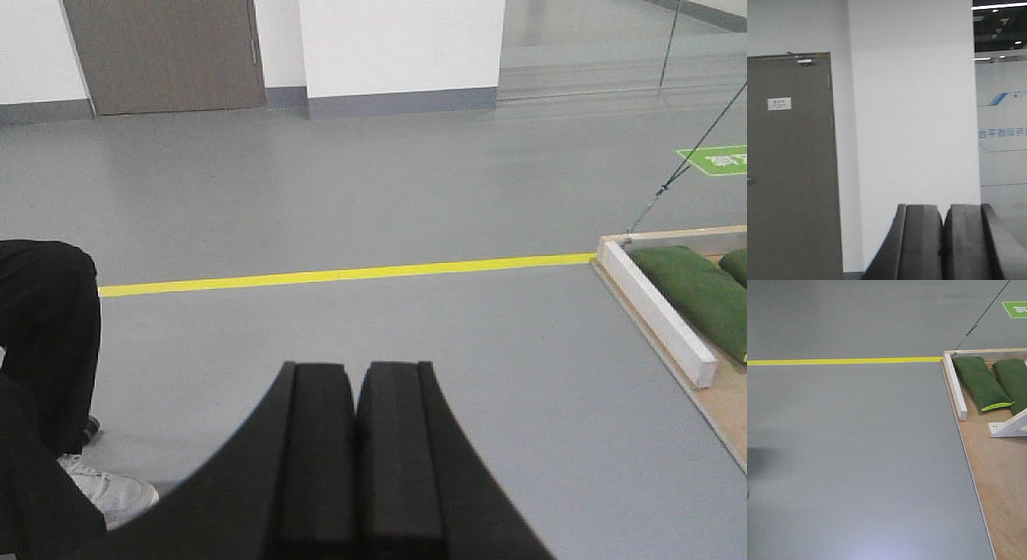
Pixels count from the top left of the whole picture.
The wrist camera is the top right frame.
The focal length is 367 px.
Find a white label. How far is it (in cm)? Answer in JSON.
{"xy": [779, 102], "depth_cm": 350.1}
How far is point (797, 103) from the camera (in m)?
3.499
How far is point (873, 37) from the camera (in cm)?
324.4
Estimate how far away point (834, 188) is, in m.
3.520
